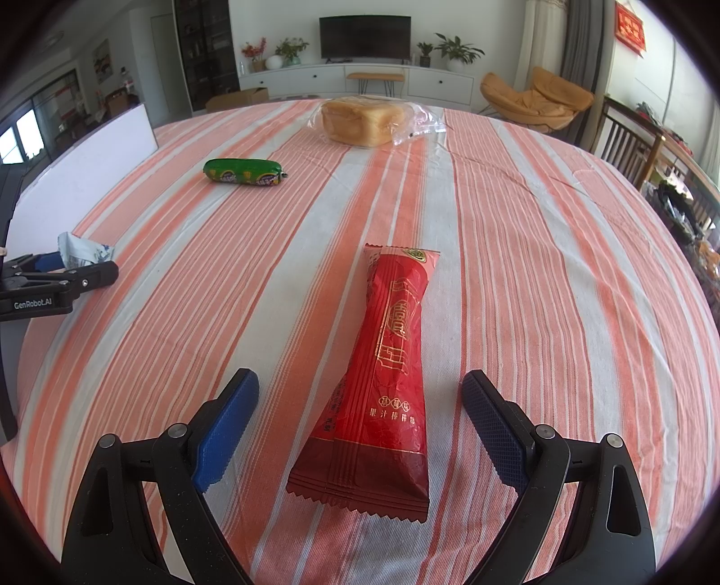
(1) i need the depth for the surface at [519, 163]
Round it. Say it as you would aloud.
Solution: twenty-six centimetres
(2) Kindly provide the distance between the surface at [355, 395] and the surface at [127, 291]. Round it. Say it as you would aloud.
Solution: nineteen centimetres
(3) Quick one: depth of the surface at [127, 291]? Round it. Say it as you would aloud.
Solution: fifteen centimetres
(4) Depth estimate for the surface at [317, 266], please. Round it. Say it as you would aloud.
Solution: sixteen centimetres
